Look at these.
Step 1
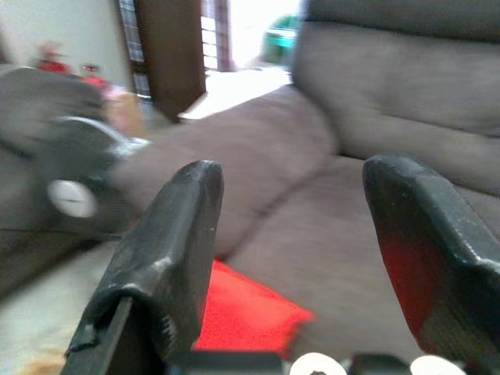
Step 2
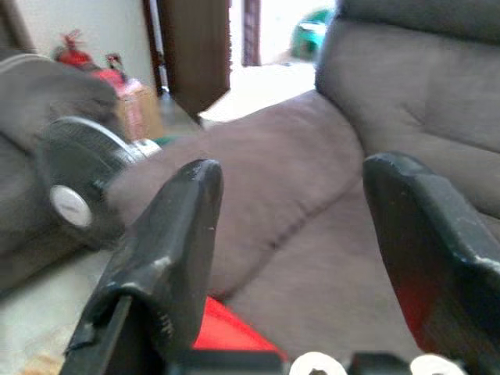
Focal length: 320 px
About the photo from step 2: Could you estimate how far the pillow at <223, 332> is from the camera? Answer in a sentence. I'd estimate 421 mm.
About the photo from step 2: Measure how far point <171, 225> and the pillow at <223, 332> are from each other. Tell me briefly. Around 408 mm, point to point.
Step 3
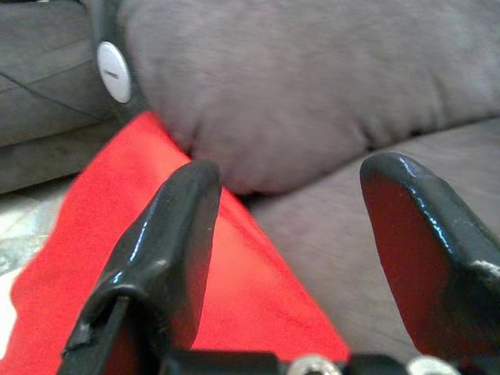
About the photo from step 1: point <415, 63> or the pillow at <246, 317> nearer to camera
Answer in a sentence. That's the pillow at <246, 317>.
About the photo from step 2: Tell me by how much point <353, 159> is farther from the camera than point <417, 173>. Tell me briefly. Roughly 676 mm.
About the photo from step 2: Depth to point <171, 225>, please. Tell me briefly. About 62 mm.
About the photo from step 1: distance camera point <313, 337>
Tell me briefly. Estimated at 489 mm.
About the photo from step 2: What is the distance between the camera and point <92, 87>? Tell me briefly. 873 mm from the camera.
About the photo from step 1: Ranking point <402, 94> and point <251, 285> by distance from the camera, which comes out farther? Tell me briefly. Looks like point <402, 94>.
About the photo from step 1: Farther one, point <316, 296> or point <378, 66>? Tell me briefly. Point <378, 66>, I'd say.
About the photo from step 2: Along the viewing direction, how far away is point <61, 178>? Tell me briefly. Roughly 708 mm from the viewpoint.
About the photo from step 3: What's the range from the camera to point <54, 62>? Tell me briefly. Around 667 mm.
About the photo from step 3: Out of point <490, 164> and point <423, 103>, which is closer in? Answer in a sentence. That would be point <490, 164>.
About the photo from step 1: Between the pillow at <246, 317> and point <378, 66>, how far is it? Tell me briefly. Approximately 698 mm.
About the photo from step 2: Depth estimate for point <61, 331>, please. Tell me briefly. Approximately 868 mm.
